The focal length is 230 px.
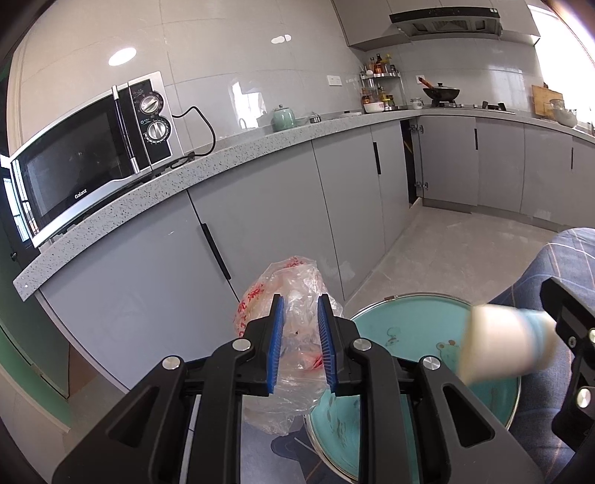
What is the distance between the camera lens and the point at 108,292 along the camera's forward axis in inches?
13.19

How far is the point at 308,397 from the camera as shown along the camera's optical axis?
124 mm

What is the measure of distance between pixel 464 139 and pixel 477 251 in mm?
794

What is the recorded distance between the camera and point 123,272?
1.174 feet

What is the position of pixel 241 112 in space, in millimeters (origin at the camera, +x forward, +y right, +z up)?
(1070, -299, 694)

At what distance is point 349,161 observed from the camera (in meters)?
0.812

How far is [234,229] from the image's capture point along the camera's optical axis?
533 millimetres

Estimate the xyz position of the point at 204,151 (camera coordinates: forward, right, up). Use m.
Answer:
(0.989, -0.448, 0.437)

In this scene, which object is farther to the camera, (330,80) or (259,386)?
(330,80)

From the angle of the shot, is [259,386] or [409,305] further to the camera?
[409,305]

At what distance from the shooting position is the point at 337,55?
1.459 metres

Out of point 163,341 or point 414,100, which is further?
point 414,100

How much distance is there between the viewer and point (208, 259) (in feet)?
1.640

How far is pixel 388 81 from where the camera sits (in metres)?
1.755

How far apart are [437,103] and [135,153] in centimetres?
196.7

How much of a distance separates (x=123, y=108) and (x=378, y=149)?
991 mm

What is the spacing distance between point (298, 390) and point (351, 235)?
0.827 metres

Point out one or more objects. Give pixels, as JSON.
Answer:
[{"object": "microwave", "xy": [85, 160]}]
